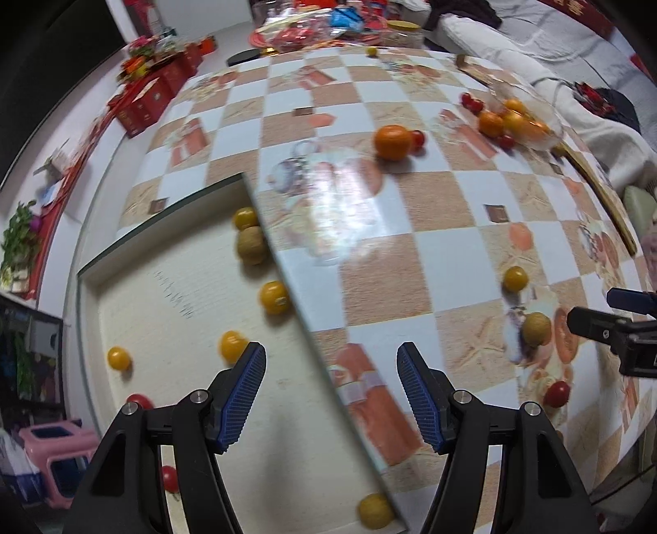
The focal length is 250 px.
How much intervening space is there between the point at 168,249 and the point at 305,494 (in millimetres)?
231

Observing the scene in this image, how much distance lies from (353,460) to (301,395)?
0.059 meters

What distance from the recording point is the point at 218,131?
261 mm

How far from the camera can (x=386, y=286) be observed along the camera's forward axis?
0.595 ft

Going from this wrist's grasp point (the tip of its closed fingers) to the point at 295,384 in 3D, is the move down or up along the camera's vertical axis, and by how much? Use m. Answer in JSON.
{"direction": "down", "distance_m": 0.035}

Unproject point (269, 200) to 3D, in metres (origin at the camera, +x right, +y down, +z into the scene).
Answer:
(-0.055, -0.071, 0.214)

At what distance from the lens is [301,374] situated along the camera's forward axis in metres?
0.161

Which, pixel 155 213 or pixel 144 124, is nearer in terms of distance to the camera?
pixel 155 213

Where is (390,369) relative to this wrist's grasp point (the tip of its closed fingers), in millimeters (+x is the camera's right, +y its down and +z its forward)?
(41, 25, 31)

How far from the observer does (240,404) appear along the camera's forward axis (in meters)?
0.082

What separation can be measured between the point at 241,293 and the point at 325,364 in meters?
0.080

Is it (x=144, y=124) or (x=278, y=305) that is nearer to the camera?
(x=278, y=305)

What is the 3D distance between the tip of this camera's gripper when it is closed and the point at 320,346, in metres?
0.042

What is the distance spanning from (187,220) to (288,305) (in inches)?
4.90

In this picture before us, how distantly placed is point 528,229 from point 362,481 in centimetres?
26.0

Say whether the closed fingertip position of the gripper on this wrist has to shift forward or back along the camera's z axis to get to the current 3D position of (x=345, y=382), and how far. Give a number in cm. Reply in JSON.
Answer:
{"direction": "forward", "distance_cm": 3.1}

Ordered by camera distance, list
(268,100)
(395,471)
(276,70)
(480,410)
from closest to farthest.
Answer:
(480,410) → (395,471) → (268,100) → (276,70)

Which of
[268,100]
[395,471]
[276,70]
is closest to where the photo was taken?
[395,471]

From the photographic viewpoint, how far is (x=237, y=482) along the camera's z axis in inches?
5.21

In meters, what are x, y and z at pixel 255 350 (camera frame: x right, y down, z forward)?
(-0.034, 0.031, 0.106)

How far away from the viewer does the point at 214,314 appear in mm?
176

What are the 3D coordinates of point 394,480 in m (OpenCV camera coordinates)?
(0.045, 0.141, 0.134)

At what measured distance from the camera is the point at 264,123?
0.846ft

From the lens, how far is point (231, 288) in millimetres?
183

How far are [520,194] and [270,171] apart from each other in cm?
26.1

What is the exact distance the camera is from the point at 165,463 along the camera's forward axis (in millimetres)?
134

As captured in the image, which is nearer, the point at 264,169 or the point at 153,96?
the point at 264,169
